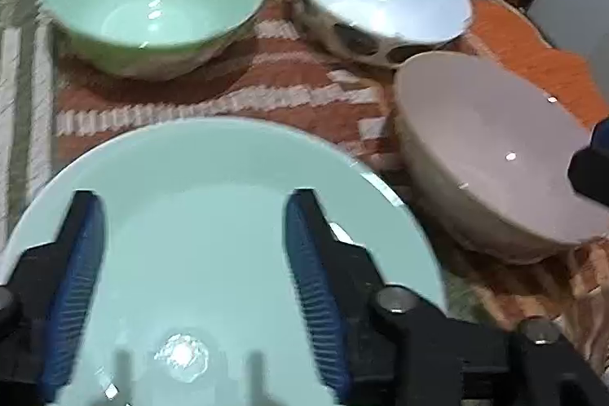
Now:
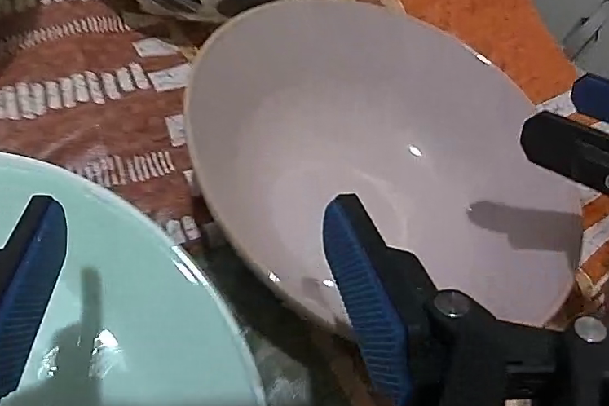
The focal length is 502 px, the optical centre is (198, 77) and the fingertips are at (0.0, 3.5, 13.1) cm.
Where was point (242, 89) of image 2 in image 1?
[423, 105]
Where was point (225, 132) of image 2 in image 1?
[418, 130]
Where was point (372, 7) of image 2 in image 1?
[489, 62]
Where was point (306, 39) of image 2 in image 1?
[455, 78]
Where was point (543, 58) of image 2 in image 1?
[595, 109]
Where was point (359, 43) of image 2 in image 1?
[486, 84]
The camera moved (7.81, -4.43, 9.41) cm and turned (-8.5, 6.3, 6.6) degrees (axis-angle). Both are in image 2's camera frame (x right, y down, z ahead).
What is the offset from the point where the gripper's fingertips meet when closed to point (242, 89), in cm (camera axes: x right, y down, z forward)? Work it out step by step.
Same point in image 1: (423, 105)
Lens distortion: too large to triangulate
Depth by eye ≈ 18.7 cm
Right of the camera = (x − centre x) × depth / focal length = (242 − 198) × 18.7 / 502 = 1.6 cm
Down from the camera = (y − centre y) × depth / focal length = (89 − 77) × 18.7 / 502 = 0.4 cm
Offset = (right, down, depth) − fingertips = (1.6, 0.4, 18.7) − (0.0, 3.5, 13.1) = (1.6, -3.1, 5.6) cm
If I closed now, would that point be between the fingertips? no
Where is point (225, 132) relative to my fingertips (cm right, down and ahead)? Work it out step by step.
Same point in image 1: (418, 130)
Lens distortion: too large to triangulate
Depth by eye ≈ 17.1 cm
Right of the camera = (x − centre x) × depth / focal length = (225 − 198) × 17.1 / 502 = 0.9 cm
Down from the camera = (y − centre y) × depth / focal length = (132 − 77) × 17.1 / 502 = 1.9 cm
Offset = (right, down, depth) − fingertips = (0.9, 1.9, 17.1) − (0.0, 3.5, 13.1) = (0.9, -1.6, 4.0) cm
If I closed now, would that point be between the fingertips? no
